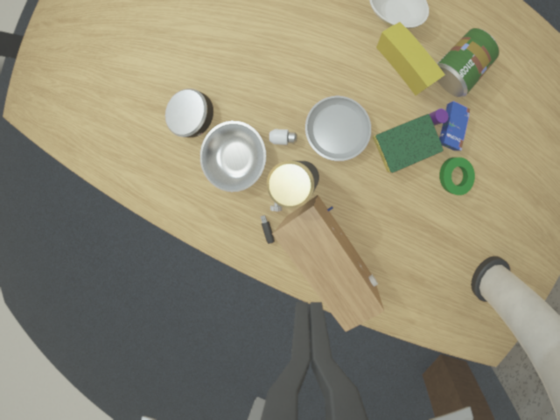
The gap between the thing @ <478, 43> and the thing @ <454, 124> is 1 centimeter.
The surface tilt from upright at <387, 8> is 90 deg.
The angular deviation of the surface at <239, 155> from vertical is 90 deg.
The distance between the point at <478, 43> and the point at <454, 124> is 14 centimeters.
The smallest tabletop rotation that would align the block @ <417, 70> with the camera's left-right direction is 53 deg.
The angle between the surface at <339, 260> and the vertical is 90 deg.
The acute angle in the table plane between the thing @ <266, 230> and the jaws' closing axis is 74 deg.
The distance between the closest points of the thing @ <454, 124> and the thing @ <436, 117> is 1 centimeter.
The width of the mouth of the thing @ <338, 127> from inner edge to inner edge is 9 centimeters.
